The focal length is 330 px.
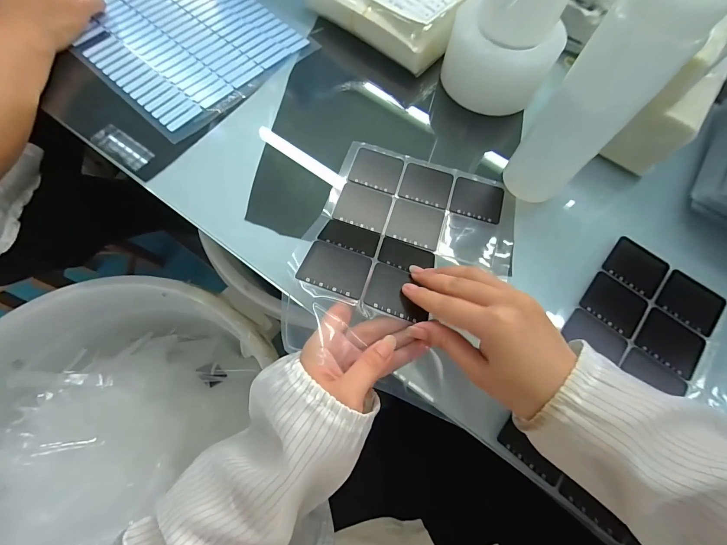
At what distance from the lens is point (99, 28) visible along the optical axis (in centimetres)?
43.5

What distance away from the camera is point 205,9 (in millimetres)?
463

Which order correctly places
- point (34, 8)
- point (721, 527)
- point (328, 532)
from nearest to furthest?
point (721, 527) < point (328, 532) < point (34, 8)

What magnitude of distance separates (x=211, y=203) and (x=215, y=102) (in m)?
0.143

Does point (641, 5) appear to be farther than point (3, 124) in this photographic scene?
No

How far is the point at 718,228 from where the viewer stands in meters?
0.357

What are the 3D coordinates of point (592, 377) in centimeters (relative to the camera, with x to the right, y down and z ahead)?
(14.6, 6.7, 21.0)

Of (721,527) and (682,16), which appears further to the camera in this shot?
(682,16)

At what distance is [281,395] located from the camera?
0.748 feet

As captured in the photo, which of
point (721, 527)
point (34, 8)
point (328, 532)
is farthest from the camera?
point (34, 8)

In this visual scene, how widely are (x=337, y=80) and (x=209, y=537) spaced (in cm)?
67.8

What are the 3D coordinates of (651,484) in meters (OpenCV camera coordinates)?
(0.159, 0.117, 0.182)

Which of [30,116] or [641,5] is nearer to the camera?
[641,5]

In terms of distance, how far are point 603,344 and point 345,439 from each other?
10.36 inches

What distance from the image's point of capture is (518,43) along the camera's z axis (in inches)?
14.81

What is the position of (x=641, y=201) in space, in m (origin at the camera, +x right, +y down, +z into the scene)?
(0.331, -0.084, 0.393)

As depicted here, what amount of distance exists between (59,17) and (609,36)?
583 millimetres

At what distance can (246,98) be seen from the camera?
41.4 centimetres

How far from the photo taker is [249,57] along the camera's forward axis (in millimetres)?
433

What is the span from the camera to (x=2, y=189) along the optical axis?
1.758 ft

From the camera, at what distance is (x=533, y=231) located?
43.3cm

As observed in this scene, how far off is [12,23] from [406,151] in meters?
0.551

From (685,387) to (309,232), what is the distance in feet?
1.238
